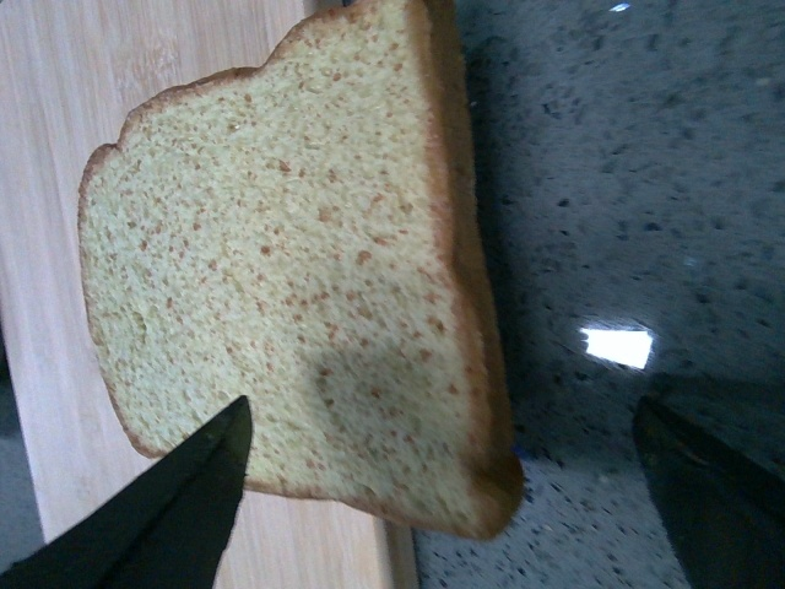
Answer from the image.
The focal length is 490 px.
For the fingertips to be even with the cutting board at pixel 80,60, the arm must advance 0.13 metres.
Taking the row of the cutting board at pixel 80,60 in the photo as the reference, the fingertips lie below it.
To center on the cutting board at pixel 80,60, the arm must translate left.
